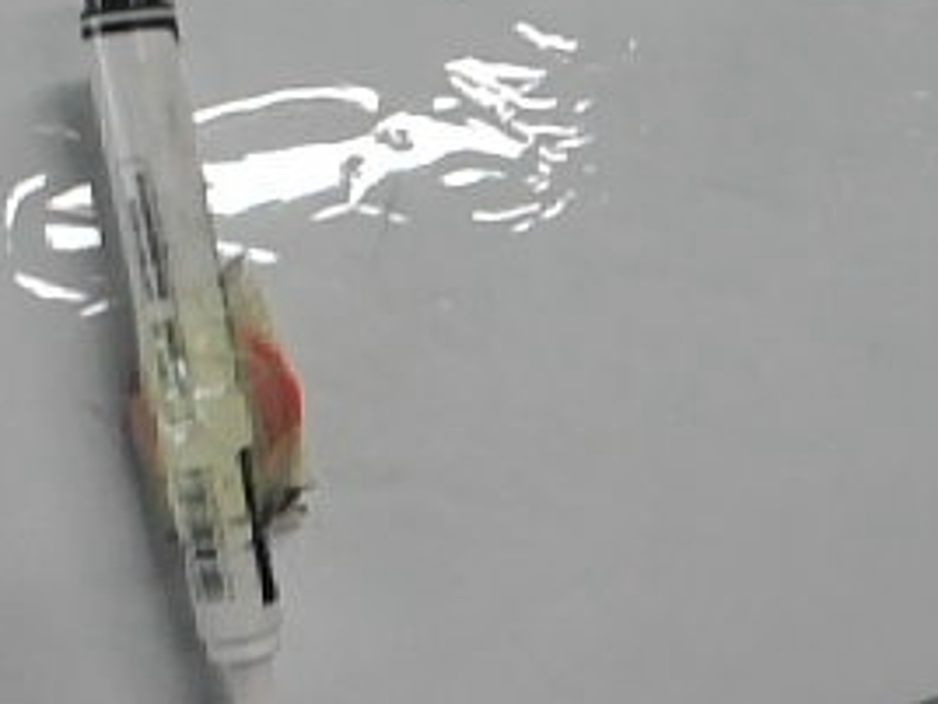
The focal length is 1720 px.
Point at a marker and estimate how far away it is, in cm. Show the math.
Pixel: (187, 352)
Endpoints: (140, 382), (241, 364)
Apparent span = sqrt((241 - 140)^2 + (382 - 364)^2) = 103 px
Physical span ≈ 1.7 cm
Distance from the camera = focal length * physical span / apparent span = 1720 * 1.7 / 103 = 28.4 cm
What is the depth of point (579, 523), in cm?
33.2
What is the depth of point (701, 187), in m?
0.333
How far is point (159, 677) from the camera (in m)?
0.311
